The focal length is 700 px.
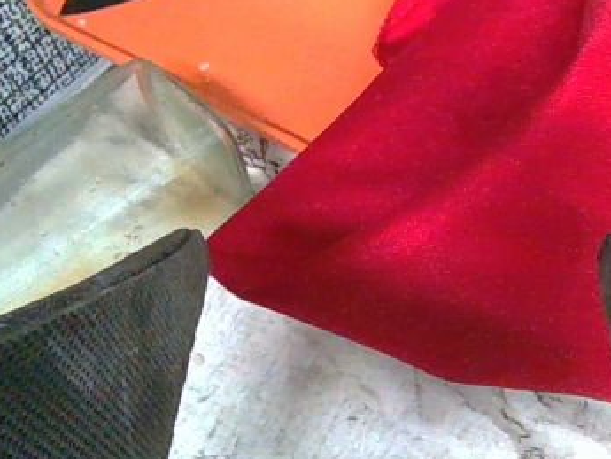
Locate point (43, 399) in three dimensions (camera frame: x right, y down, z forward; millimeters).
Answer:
(-32, 21, 93)

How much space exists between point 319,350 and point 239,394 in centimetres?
2.8

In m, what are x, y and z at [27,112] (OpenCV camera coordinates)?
(-0.134, -0.058, 0.354)

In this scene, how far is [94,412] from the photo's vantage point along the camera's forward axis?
10.7 centimetres

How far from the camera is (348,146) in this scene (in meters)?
0.197

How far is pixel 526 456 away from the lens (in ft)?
0.674

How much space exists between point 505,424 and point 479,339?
0.060 metres

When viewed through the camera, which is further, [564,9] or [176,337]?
[564,9]

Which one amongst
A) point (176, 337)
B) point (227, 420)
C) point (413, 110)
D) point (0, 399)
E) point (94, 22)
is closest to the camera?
point (0, 399)

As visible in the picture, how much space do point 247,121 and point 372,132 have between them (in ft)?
0.295

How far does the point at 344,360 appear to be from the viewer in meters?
0.226

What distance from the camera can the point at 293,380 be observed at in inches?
8.84

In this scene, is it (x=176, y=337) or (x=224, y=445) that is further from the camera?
(x=224, y=445)

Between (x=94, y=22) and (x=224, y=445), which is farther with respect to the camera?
(x=94, y=22)

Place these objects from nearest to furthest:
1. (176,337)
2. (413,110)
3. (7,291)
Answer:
(176,337) → (413,110) → (7,291)

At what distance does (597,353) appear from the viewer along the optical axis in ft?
0.564

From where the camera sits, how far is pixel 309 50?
0.295 metres

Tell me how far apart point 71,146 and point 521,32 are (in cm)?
15.2

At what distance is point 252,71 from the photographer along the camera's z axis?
0.960ft

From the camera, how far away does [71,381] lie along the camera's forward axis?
100 mm

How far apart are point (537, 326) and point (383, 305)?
0.130 feet

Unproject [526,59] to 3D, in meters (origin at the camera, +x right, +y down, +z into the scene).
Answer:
(0.067, -0.052, 0.201)

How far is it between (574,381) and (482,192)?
6.2 centimetres
